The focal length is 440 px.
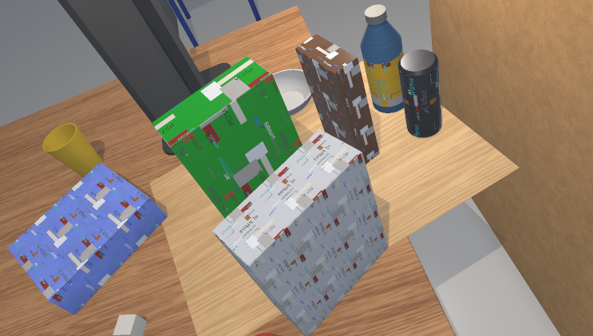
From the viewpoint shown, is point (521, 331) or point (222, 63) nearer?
point (222, 63)

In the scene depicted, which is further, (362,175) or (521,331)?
(521,331)

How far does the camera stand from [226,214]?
0.63 m

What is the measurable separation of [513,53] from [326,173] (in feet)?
1.86

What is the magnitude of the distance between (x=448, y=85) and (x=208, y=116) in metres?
0.89

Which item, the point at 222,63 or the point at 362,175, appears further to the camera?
the point at 222,63

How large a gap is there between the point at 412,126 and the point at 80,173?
630mm

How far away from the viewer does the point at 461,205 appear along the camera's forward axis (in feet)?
4.59

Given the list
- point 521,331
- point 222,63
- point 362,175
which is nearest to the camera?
point 362,175

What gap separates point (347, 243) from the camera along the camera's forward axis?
0.50 meters

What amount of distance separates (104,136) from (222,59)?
0.31 meters

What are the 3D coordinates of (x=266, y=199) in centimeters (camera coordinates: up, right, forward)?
(-3.2, -3.0, 43.4)

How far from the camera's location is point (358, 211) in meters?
0.49

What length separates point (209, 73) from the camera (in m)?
0.95

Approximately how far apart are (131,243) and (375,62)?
0.47 meters

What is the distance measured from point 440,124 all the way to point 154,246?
1.605 ft

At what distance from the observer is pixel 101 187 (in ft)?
2.42

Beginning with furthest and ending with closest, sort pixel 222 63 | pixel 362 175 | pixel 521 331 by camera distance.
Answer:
pixel 521 331, pixel 222 63, pixel 362 175

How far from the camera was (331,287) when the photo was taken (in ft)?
1.72

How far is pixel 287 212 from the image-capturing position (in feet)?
1.37

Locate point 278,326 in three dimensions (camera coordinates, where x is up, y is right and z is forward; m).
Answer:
(-0.203, -0.024, 0.564)

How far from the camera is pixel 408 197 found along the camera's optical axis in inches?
24.61

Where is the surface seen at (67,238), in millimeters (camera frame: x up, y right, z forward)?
(-111, -362, 688)
